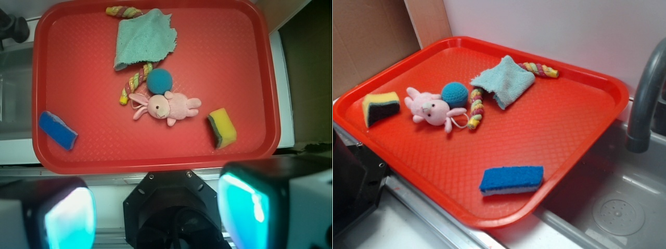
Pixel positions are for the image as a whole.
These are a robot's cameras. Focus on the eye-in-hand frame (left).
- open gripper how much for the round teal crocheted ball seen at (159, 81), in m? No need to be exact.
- 0.04 metres
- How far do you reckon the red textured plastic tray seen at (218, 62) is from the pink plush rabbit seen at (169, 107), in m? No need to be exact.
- 0.12 metres
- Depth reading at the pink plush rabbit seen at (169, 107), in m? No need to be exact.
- 0.28 metres
